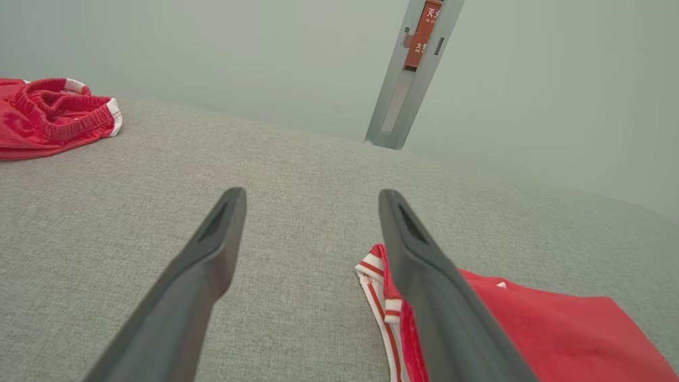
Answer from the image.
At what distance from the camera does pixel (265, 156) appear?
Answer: About 37.5 centimeters.
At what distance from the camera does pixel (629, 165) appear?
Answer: About 90.2 centimeters.
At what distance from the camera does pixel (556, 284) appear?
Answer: About 32.4 centimeters.
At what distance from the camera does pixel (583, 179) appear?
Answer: About 91.6 centimeters.
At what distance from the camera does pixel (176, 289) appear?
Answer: About 6.8 centimeters.
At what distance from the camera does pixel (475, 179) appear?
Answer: About 48.1 centimeters.
